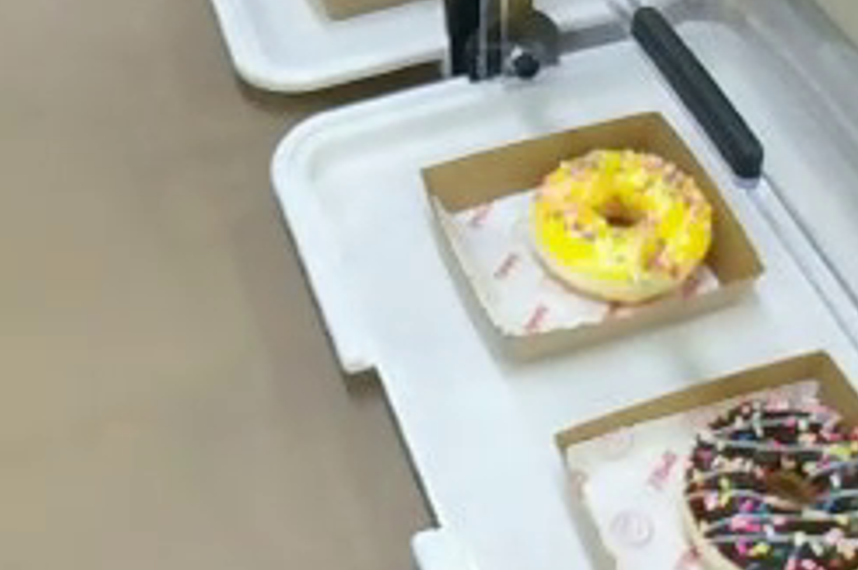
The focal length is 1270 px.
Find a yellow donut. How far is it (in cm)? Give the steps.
Location: (618, 218)
Edge pixels: (534, 227), (709, 227)
Size in the image = 709 - 534 = 175 px
Actual size ~ 9.0 cm
Distance from the camera = focal length * actual size / size in the image = 1270 * 9.0 / 175 = 65.3 cm
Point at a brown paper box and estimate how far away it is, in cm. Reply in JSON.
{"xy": [488, 176], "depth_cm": 68.5}
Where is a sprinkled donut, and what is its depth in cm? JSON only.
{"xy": [789, 484], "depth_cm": 52.7}
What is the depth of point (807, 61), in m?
0.50
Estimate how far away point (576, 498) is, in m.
0.57
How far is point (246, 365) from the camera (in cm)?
64.4
